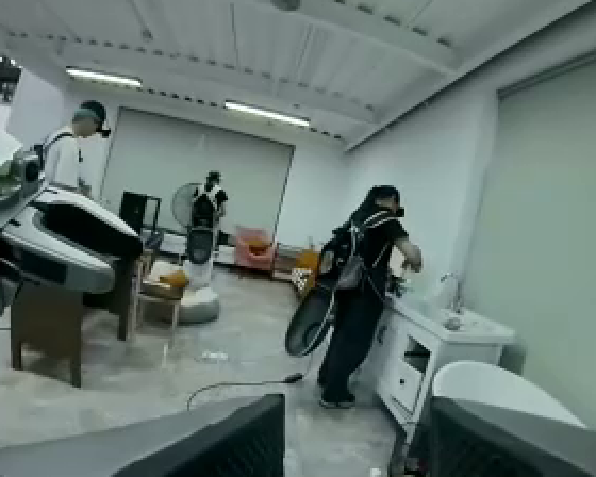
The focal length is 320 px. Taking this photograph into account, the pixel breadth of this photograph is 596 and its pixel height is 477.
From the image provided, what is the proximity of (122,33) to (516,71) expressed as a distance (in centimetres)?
432.9

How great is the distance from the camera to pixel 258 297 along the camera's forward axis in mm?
4714

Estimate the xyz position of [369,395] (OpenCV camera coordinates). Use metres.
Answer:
(0.516, 1.204, 2.271)

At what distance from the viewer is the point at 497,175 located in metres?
2.12

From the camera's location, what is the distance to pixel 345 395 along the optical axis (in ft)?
6.72

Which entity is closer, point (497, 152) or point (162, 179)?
point (497, 152)

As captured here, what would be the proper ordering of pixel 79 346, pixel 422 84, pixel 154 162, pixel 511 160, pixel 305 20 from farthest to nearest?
1. pixel 154 162
2. pixel 422 84
3. pixel 305 20
4. pixel 511 160
5. pixel 79 346

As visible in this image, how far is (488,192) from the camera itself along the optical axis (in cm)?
218.2

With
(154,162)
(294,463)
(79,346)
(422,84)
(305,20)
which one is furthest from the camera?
(154,162)

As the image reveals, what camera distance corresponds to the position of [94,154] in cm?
548.1

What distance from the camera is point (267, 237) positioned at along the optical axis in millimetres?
5749

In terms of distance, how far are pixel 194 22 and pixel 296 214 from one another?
3.29m

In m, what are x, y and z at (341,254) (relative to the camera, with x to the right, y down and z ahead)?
(0.266, 0.099, 1.968)

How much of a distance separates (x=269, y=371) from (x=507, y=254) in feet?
6.43

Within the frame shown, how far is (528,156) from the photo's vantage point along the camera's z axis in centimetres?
180.9

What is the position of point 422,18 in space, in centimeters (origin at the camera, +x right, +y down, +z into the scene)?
(90.3, -173.5, 209.3)

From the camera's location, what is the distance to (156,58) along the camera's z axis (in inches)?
159.30

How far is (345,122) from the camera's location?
493.2 centimetres

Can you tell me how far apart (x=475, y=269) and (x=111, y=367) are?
2.65 m

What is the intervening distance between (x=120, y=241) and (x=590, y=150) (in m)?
2.11

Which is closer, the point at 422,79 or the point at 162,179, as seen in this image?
the point at 422,79

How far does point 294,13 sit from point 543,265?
2507 millimetres

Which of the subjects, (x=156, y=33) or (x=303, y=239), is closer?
(x=156, y=33)
